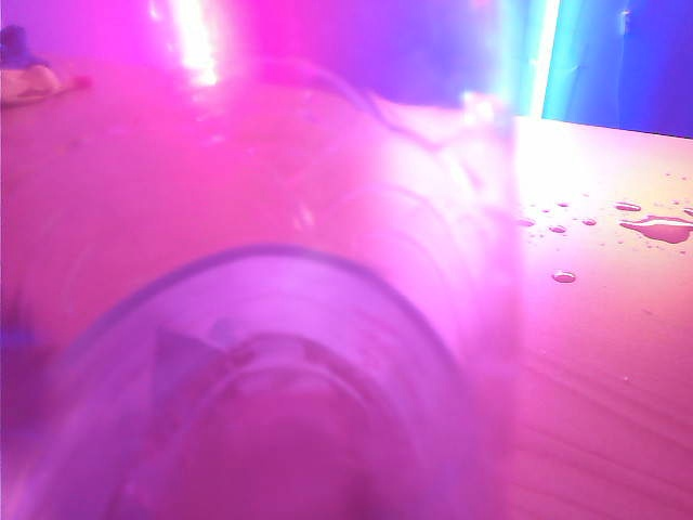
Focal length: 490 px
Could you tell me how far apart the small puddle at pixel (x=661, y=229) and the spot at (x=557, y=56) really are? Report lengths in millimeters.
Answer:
1363 millimeters
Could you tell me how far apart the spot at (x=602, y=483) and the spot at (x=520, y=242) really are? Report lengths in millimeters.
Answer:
166 millimeters
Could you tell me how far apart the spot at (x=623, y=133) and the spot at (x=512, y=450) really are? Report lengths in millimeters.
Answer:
380 millimeters
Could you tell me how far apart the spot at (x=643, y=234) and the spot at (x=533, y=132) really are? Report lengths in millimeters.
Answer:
195 millimeters
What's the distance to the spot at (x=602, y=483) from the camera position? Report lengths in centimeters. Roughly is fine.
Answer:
18 centimeters
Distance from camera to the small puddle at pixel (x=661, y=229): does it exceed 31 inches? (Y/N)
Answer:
N
